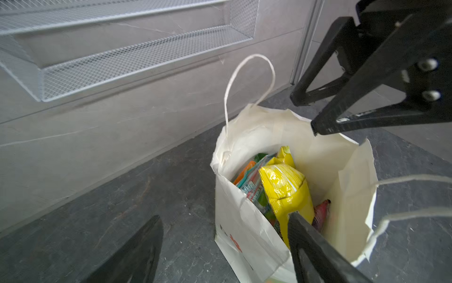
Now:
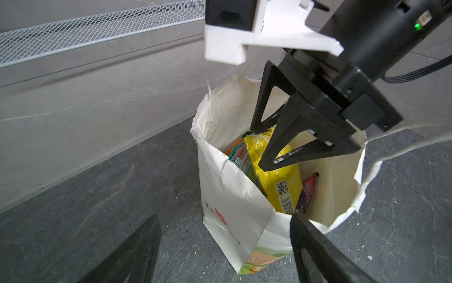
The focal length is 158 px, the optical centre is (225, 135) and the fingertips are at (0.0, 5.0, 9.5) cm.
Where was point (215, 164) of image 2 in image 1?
[234, 200]
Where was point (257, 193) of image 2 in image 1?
[274, 235]
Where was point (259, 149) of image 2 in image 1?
[272, 180]
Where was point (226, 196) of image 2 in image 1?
[243, 229]
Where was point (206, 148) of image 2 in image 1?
[226, 184]
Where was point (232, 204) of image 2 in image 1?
[249, 237]
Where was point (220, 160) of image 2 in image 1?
[239, 197]
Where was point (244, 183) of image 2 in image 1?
[261, 222]
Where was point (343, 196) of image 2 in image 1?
[355, 237]
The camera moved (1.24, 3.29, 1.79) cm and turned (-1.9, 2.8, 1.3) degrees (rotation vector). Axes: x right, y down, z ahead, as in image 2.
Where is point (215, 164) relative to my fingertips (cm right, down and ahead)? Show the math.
Same point in image 1: (234, 200)
Lens distortion: small, but non-square pixels can throw off triangulation
Depth by eye ≈ 15.2 cm
Right of the camera = (x − centre x) × depth ÷ focal length = (215 − 225) × 15.2 ÷ 158 = -1.0 cm
Down from the camera = (y − centre y) × depth ÷ focal length = (164 − 135) × 15.2 ÷ 158 = 2.8 cm
Offset = (right, down, depth) − fingertips = (-1.0, 2.8, 15.2) − (0.0, 5.0, 9.5) = (-1.0, -2.2, 5.7) cm
Is that point where the fingertips would close? no
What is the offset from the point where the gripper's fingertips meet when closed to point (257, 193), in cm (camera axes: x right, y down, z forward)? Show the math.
Same point in image 1: (274, 235)
Lens distortion: small, but non-square pixels can throw off triangulation
Depth by eye ≈ 12.7 cm
Right of the camera ≈ 2.5 cm
Down from the camera ≈ 4.4 cm
Offset = (right, down, depth) − fingertips = (2.5, 4.4, 12.7) − (0.0, 5.0, 9.5) = (2.5, -0.6, 3.2) cm
Is that point where the fingertips would close? no
